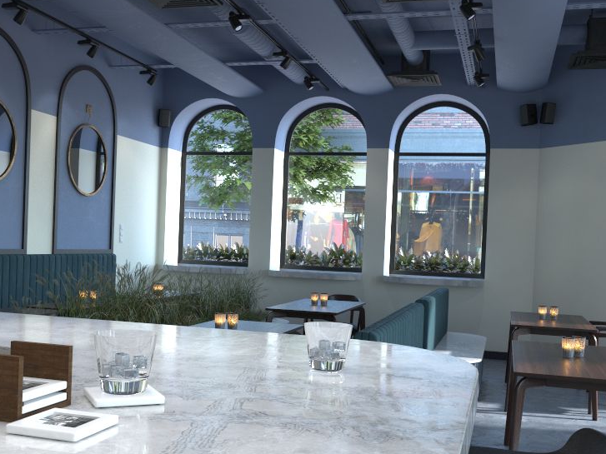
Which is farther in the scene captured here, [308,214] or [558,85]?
[308,214]

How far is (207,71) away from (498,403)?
16.5ft

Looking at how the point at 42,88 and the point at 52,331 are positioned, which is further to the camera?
the point at 42,88

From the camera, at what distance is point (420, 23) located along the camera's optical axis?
27.7ft

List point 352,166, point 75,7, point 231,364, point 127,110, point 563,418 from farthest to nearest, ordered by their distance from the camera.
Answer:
point 352,166 > point 127,110 > point 75,7 > point 563,418 > point 231,364

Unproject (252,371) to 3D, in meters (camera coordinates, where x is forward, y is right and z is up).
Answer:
(1.60, -0.11, -0.32)

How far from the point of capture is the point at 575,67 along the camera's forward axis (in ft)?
26.5

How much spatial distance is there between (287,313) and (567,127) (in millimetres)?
4341

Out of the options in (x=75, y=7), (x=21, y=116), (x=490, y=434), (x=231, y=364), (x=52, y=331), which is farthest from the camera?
(x=21, y=116)

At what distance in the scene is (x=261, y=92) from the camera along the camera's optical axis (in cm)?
1030

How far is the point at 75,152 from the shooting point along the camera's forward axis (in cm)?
858

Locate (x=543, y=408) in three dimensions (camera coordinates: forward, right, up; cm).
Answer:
(654, 213, -161)

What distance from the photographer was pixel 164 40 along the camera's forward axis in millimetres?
7618

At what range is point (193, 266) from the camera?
33.7ft

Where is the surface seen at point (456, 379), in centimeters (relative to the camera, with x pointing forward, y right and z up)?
(161, 34, -33)

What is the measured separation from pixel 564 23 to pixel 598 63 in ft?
2.23

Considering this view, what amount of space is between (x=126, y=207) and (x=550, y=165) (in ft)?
17.8

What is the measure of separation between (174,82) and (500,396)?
21.1 ft

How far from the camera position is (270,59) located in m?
8.83

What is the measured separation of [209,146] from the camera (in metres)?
11.1

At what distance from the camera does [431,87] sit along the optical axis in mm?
9723

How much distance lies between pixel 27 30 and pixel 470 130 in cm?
569

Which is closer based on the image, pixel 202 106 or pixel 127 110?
pixel 127 110
